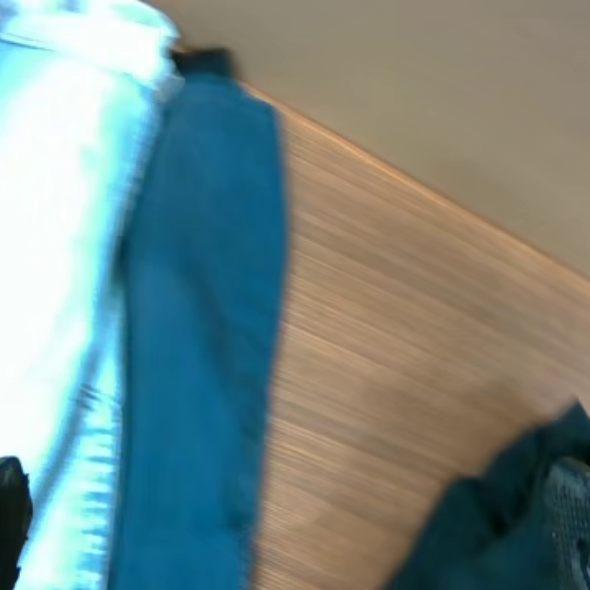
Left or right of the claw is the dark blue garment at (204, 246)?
left

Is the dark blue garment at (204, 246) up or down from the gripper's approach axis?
down

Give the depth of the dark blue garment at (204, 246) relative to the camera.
approx. 35.2 centimetres

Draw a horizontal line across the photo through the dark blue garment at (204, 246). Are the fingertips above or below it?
below

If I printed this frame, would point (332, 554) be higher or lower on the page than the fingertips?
lower

